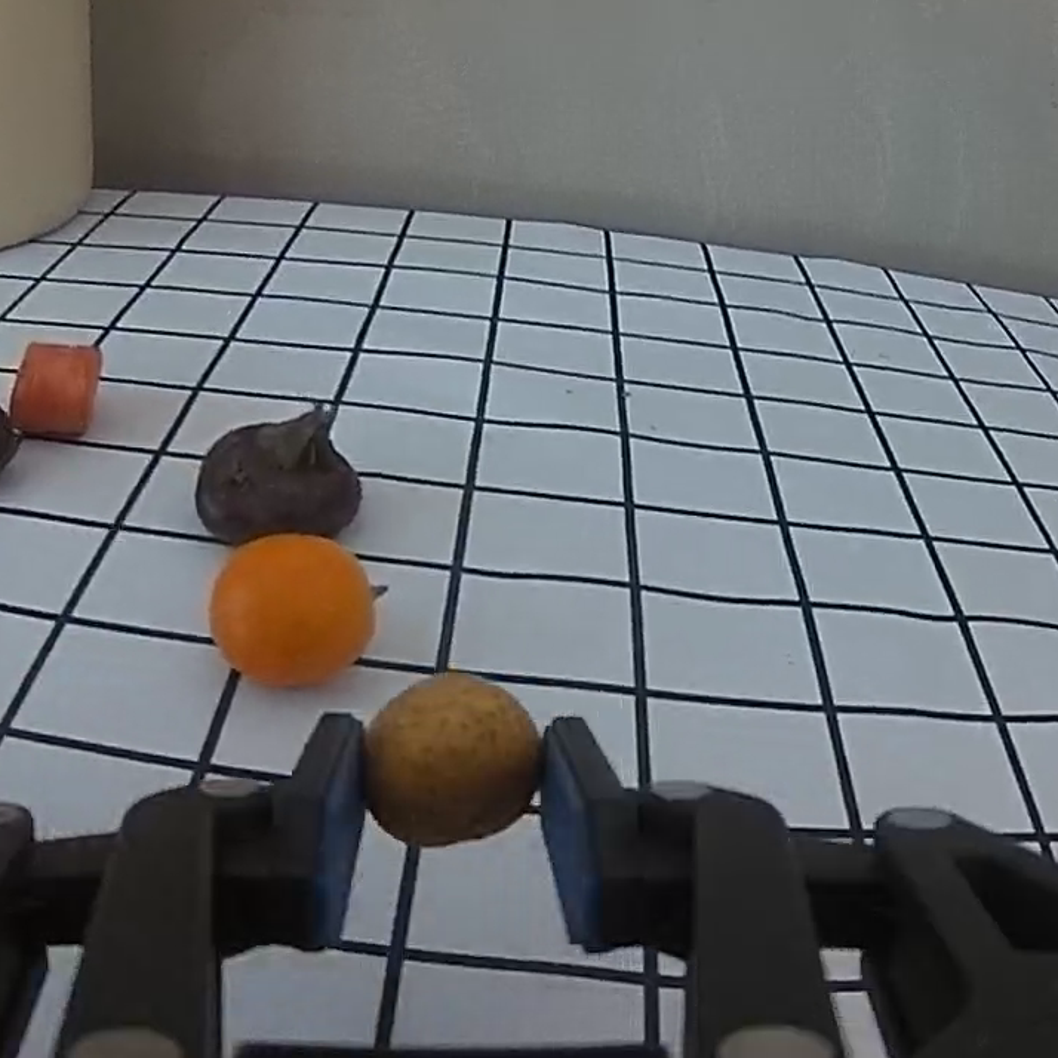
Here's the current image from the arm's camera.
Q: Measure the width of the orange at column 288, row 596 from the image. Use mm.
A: ~37 mm
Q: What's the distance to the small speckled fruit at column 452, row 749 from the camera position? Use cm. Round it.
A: ~14 cm
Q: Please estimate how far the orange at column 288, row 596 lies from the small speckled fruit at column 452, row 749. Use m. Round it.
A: ~0.11 m
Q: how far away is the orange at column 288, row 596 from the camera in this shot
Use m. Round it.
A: ~0.24 m
